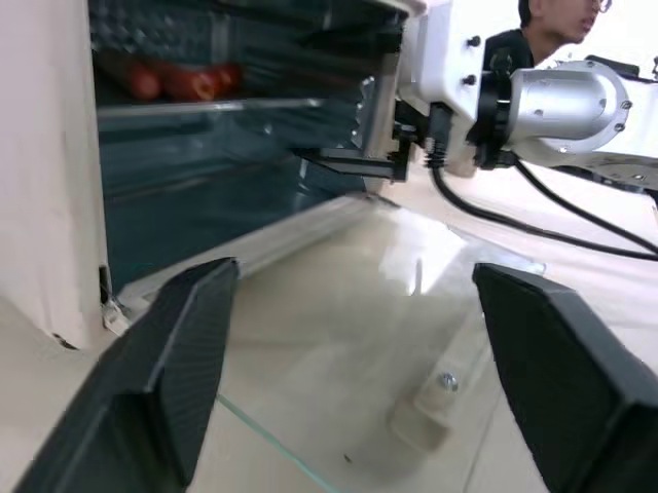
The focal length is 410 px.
Question: Check whether the distance from the camera to the point at [473, 60] is below 9.5 centimetres.
Answer: no

Question: How far away from the viewer does the point at [82, 310] sit in centimetres? No need to be exact.
Answer: 17 centimetres

Question: Please compute the straight-line distance between the point at [82, 310] and the point at [348, 459]. Answer in centimetres. No need to be exact.
Answer: 13 centimetres

Question: Depth of the point at [371, 355] from the viewer in centimetres? No need to be exact.
Answer: 22 centimetres

Question: Give the depth of the point at [366, 448] relative to the camera. Answer in centimetres. No need to be exact.
Answer: 17 centimetres

Question: dist the point at [176, 329] to the point at [371, 355] in centimetres? No need to be exact.
Answer: 17 centimetres

Question: Straight-line distance, the point at [366, 448] to the point at [427, 352] in centimetres? No need to be exact.
Answer: 8 centimetres

Question: Say the depth of the point at [348, 459]. Answer in centimetres. No need to be exact.
Answer: 17 centimetres

